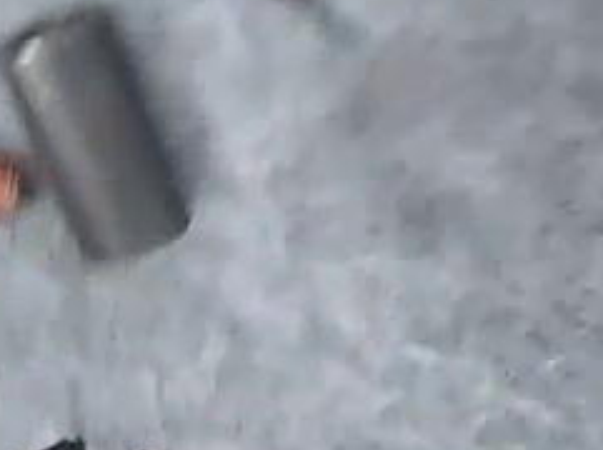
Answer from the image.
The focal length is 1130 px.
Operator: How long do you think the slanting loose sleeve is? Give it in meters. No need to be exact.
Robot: 0.04 m
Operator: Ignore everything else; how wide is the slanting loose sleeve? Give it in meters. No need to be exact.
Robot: 0.02 m
